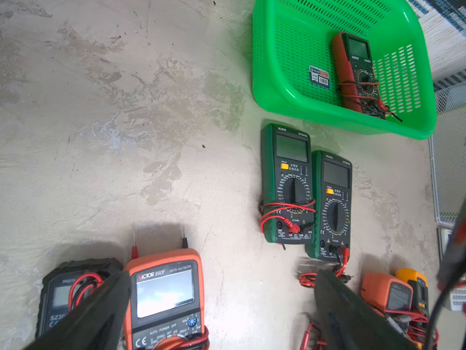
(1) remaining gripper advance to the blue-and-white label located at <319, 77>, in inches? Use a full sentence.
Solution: Along the gripper's pointing direction, the blue-and-white label located at <319, 77> lies ahead of the fingertips by 14.2 inches.
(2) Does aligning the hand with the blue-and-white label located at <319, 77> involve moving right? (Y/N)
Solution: Y.
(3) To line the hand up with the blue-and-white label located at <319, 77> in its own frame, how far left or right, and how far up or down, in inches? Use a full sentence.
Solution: In the gripper frame, pointing the fingers straight at the blue-and-white label located at <319, 77> calls for a shift of 7.3 inches to the right and 2.7 inches up.
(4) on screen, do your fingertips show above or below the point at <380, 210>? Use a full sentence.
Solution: In the image, the fingertips are below the point at <380, 210>.
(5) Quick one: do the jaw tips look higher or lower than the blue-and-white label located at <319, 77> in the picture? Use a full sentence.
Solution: In the picture, the jaw tips appear lower than the blue-and-white label located at <319, 77>.
